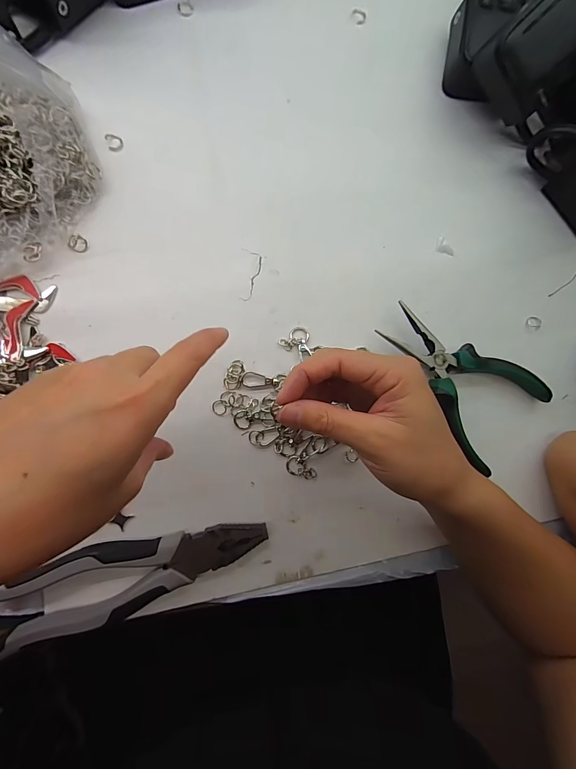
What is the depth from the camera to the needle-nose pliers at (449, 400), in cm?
28.6
